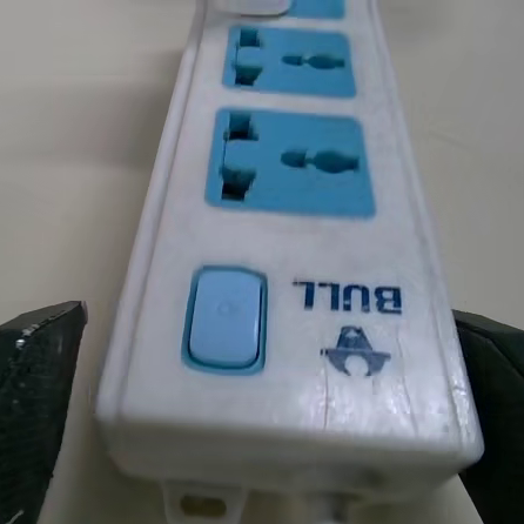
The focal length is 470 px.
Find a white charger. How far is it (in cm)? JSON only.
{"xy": [286, 357], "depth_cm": 7.2}
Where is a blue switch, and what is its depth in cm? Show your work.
Position in the image: (224, 331)
Edges: (188, 316), (263, 323)
Apparent span = sqrt((263 - 188)^2 + (323 - 316)^2) = 75 px
Actual span: about 1.2 cm
Depth = focal length * actual span / apparent span = 470 * 1.2 / 75 = 7.5 cm
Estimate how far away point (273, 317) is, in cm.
7.6
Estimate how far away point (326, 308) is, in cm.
7.7
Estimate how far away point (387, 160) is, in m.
0.10
